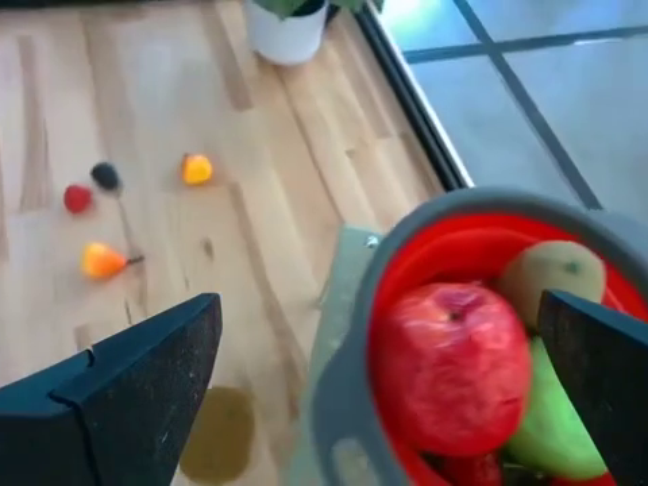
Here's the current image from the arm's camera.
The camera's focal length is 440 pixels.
**Question:** Which is nearer to us in this shot, the spot at pixel (413, 65) or the spot at pixel (367, 396)?
**Answer:** The spot at pixel (367, 396)

**Question:** Is the spot at pixel (536, 138) nearer to the camera than the spot at pixel (263, 39), or the other way round?
**Answer:** The spot at pixel (263, 39)

**Question:** Seen from the camera, which is farther off, the spot at pixel (392, 143) or the spot at pixel (525, 294)?
**Answer:** The spot at pixel (392, 143)

